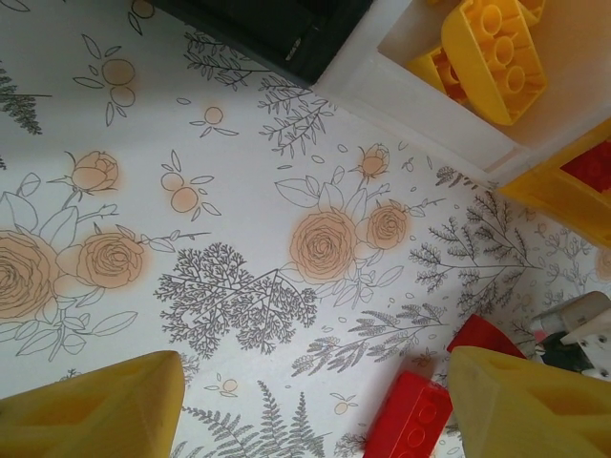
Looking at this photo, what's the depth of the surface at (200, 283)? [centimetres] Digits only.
18.6

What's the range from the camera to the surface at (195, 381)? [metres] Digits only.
0.192

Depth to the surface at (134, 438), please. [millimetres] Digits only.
70

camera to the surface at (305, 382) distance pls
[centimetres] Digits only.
21.7

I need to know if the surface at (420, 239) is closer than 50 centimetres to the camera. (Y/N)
Y

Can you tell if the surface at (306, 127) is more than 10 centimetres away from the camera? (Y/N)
Y

